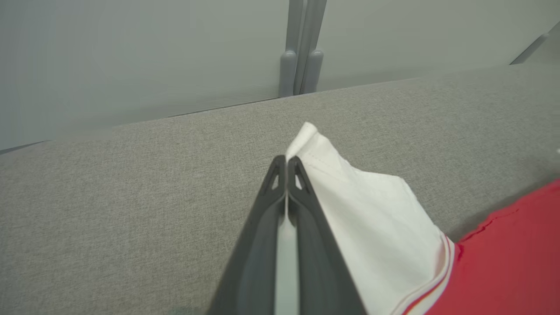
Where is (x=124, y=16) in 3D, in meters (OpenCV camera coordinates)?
(-0.276, -0.237, 0.366)

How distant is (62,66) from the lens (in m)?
0.41

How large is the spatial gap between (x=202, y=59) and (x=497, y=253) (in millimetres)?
561

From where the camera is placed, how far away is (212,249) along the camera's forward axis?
172 millimetres

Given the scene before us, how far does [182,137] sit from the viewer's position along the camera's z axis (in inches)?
9.19

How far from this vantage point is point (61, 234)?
17.1 cm

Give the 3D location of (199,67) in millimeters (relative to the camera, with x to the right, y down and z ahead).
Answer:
(-185, -192, 491)

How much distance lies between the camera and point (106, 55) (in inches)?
16.24

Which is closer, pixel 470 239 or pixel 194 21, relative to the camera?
pixel 470 239

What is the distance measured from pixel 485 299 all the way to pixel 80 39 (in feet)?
2.18

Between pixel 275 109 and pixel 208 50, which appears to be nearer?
pixel 275 109

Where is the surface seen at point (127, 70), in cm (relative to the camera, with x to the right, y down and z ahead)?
(-32.8, -17.1, 45.1)

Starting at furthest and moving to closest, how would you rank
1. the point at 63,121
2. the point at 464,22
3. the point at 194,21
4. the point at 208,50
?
the point at 464,22, the point at 63,121, the point at 208,50, the point at 194,21

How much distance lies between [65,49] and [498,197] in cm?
70.0

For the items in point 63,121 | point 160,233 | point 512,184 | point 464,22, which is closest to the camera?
point 160,233

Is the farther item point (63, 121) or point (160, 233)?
point (63, 121)

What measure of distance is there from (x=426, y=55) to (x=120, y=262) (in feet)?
2.74

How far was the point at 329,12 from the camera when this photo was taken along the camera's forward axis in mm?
454

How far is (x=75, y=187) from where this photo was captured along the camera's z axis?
0.636 feet

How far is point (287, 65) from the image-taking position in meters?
0.54

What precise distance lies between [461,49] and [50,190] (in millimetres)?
983

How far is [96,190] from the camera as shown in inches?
7.60

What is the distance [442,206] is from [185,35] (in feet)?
1.65
